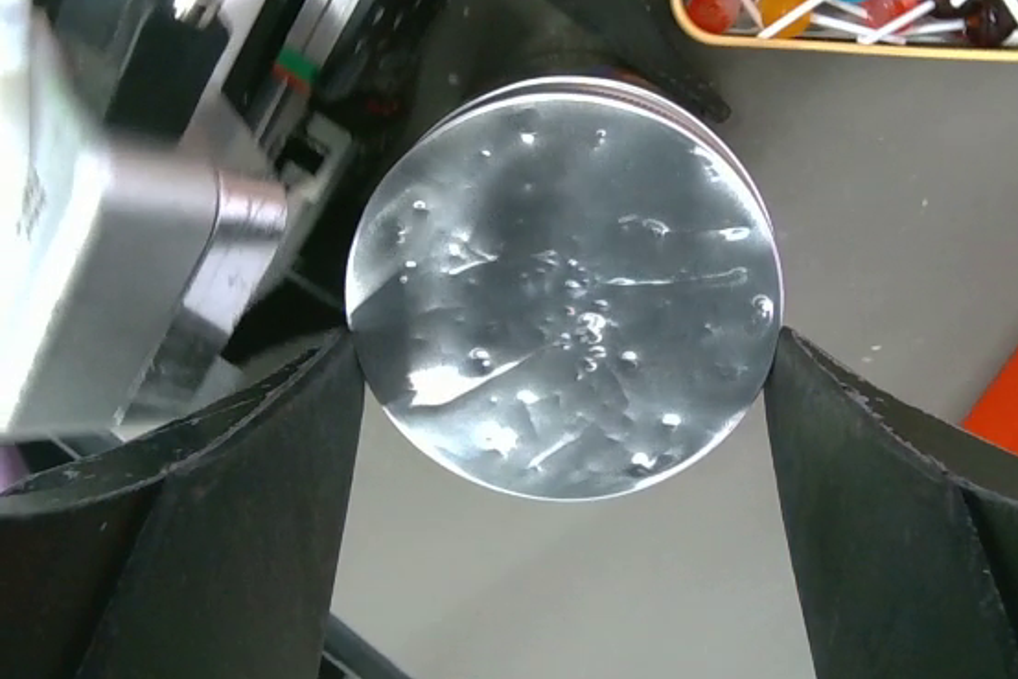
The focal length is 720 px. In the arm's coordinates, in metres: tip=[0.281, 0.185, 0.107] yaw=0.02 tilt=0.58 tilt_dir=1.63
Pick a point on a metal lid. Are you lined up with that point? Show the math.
Metal lid: at (566, 269)
Where the gripper would land: (570, 344)
Offset right in the picture ~ -0.001 m
Offset up in the picture ~ 0.019 m
Picture right, in the arm's axes = (cos(yaw), sin(yaw)) = (cos(0.02), sin(0.02)) = (1.000, 0.020)
Picture up, in the arm's axes = (-sin(yaw), cos(yaw)) = (-0.020, 1.000)
Move = offset right * picture right + offset up * picture up = -0.001 * (1.000, 0.020) + 0.019 * (-0.020, 1.000) = (-0.001, 0.019) m
Goal = tip + move = (0.281, 0.185) + (-0.001, 0.019) = (0.280, 0.204) m
Distance to move = sqrt((-0.001)**2 + 0.019**2) = 0.019 m
Lined up (within 0.02 m)? 0.019 < 0.02, so yes
